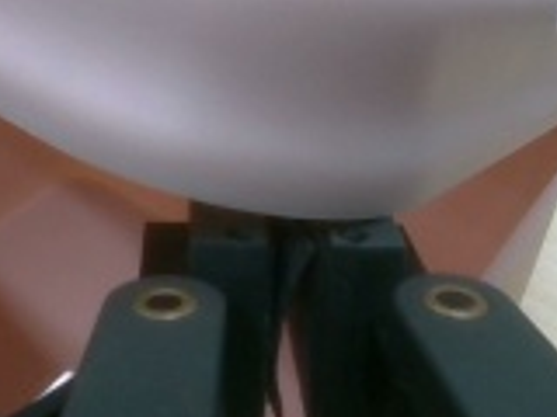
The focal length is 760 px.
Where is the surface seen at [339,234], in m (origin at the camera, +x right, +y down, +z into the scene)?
(0.006, 0.003, 0.081)

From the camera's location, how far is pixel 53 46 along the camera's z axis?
76 mm

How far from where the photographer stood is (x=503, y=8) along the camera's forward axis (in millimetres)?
83

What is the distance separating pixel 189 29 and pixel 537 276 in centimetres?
27.9

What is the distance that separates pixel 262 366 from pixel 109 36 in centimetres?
3.9

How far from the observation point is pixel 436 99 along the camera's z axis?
7.7cm

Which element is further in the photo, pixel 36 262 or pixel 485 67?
pixel 36 262

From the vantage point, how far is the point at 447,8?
73mm

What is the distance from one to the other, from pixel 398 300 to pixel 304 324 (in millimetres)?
14

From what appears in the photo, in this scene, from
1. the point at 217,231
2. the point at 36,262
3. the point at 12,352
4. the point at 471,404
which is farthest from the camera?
the point at 36,262

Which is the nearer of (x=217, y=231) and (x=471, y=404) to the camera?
(x=471, y=404)

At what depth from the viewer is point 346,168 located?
0.242 ft

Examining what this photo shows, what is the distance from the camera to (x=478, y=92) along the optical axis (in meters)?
0.085

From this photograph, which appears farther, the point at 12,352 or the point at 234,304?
the point at 12,352

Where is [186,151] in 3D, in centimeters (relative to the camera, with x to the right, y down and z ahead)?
(-0.9, -0.6, 7.2)

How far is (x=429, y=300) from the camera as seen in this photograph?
76mm

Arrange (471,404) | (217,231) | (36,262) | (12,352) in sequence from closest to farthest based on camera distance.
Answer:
(471,404), (217,231), (12,352), (36,262)

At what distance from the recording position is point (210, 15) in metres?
0.068

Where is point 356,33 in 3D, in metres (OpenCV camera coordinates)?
(0.007, -0.016, 0.069)

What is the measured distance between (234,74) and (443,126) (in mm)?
24

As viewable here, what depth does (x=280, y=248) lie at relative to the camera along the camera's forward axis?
0.289ft
